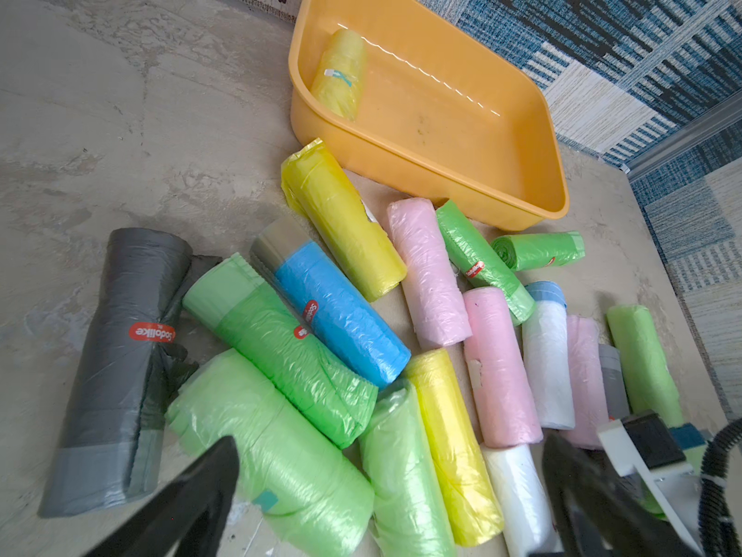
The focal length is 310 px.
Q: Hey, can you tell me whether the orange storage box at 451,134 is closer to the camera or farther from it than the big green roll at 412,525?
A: Farther
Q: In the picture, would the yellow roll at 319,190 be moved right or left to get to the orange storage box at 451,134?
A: Right
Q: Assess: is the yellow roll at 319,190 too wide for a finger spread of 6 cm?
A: No
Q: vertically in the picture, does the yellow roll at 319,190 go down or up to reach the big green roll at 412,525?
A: Down
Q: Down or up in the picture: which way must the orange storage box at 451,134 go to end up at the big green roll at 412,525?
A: Down
